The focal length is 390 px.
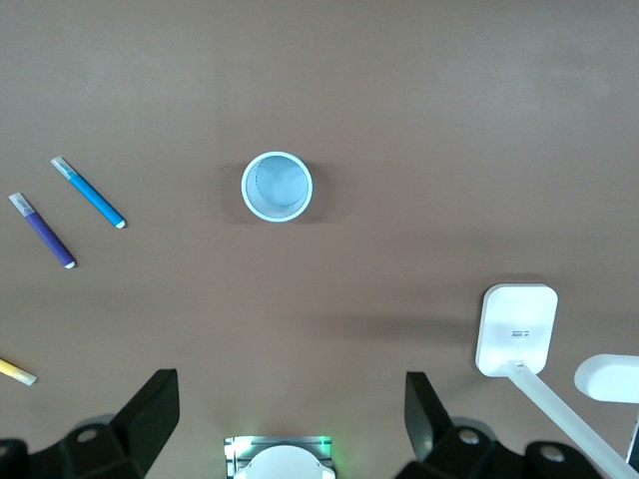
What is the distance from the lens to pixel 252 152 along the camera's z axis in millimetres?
574

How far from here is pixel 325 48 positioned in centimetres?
53.8

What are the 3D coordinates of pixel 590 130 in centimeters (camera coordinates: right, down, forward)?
(40.6, -16.8, 57.9)

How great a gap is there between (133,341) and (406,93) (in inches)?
23.34

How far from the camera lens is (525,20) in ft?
1.759

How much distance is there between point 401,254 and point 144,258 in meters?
0.411

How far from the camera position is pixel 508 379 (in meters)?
0.689

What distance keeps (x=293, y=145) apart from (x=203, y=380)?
17.01 inches

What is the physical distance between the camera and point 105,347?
0.651 meters

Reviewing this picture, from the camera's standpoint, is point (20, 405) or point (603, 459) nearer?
point (603, 459)

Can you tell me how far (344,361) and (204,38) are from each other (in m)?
0.549

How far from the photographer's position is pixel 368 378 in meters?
0.681

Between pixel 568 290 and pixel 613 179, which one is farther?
pixel 568 290

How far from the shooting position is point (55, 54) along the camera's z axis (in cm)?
53.1

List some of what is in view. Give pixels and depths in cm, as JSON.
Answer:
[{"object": "blue marker", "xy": [91, 193], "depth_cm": 57.6}, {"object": "pale blue cup", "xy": [278, 185], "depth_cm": 58.2}]

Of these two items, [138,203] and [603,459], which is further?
[138,203]

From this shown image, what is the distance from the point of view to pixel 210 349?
657 mm

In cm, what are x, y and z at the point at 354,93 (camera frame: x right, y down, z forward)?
(4.8, -21.3, 55.6)
